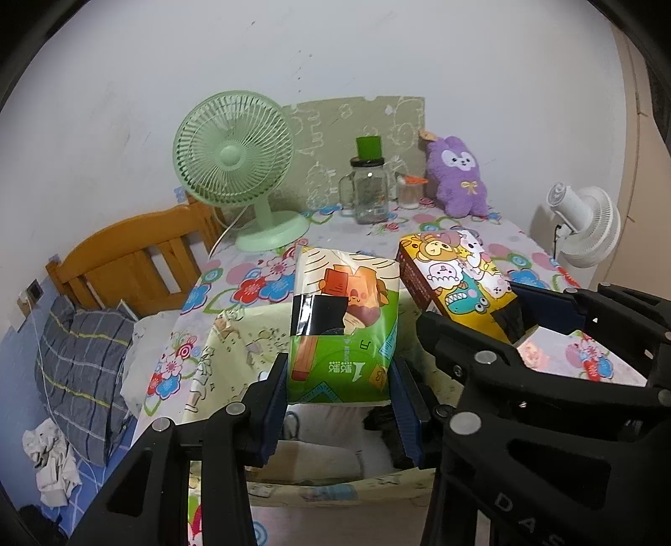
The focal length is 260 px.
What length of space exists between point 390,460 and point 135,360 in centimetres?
52.2

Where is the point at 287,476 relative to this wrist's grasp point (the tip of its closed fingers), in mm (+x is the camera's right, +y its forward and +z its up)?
(-34, 11, -90)

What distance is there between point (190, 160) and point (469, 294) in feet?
1.46

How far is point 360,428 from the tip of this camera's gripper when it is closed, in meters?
0.12

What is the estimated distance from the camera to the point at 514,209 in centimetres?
67.3

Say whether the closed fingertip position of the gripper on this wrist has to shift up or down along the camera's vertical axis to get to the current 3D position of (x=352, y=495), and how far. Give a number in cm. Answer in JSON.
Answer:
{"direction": "down", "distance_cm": 6.5}

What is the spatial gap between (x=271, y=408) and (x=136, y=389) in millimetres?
492

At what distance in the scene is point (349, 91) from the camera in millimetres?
466

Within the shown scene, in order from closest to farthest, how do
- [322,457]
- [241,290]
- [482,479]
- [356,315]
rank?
[482,479] → [356,315] → [322,457] → [241,290]

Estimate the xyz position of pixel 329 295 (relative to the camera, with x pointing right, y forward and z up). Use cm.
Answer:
(-0.4, 11.3, -0.1)

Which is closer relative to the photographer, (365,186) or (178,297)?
(365,186)

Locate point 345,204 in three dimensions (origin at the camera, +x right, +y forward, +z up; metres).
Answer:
(0.019, 0.625, 0.223)

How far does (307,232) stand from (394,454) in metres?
0.47

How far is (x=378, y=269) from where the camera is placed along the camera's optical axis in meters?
0.12

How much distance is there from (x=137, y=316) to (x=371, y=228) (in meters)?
0.86

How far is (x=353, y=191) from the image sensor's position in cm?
50.7

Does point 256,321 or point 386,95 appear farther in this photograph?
point 386,95

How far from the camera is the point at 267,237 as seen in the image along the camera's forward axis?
0.51 metres

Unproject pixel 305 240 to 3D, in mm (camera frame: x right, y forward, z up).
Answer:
(-68, 518, 109)

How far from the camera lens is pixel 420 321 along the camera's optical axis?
0.11 meters

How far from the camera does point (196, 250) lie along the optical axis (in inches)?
26.51

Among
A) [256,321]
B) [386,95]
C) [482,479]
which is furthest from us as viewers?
[386,95]

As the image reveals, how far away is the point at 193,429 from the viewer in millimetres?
68

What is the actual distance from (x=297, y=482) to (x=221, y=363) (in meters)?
0.11

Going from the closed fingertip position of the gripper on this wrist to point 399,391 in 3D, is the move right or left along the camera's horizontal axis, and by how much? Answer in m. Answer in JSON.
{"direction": "right", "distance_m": 0.024}

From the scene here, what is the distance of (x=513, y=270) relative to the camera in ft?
1.19

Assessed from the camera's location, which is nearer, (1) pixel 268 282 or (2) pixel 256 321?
(2) pixel 256 321
